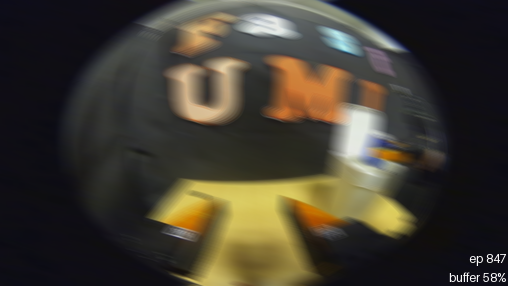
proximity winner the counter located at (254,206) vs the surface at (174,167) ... the counter located at (254,206)
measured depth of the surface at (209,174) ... 0.603 m
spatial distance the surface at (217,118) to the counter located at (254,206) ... 0.442 m
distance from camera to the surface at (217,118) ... 0.490 m
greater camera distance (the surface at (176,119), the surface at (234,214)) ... the surface at (176,119)
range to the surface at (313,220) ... 0.083 m
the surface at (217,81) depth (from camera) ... 0.438 m
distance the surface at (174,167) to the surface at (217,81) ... 0.517 m
